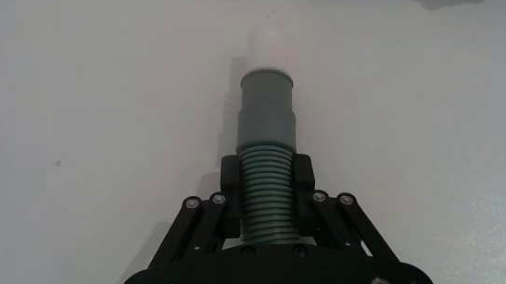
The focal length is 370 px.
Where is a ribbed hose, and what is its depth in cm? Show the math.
Pixel: (267, 191)
Endpoints: (243, 195), (292, 193)
Span in the image = sqrt((292 - 243)^2 + (195 - 193)^2) = 49 px
Real span ≈ 2.1 cm
Depth = focal length * real span / span in the image = 370 * 2.1 / 49 = 15.9 cm
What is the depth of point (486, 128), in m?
0.190
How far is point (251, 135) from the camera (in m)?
0.162
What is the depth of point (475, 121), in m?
0.192
